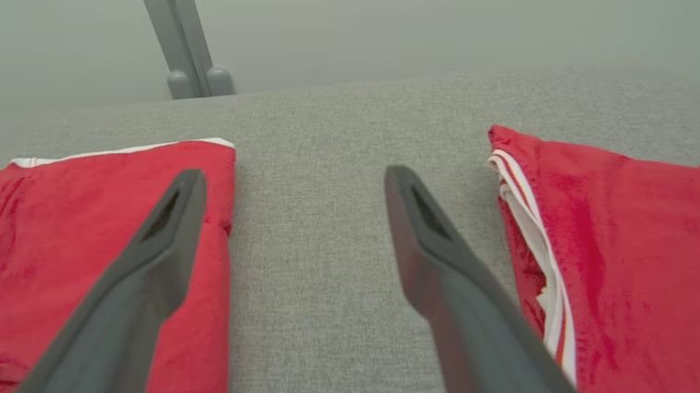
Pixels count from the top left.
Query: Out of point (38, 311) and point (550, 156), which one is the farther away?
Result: point (550, 156)
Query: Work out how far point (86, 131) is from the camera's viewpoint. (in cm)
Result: 39cm
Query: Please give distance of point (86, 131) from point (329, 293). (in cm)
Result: 29cm
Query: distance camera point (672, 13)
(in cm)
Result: 69cm
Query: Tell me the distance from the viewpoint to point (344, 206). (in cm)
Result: 30cm
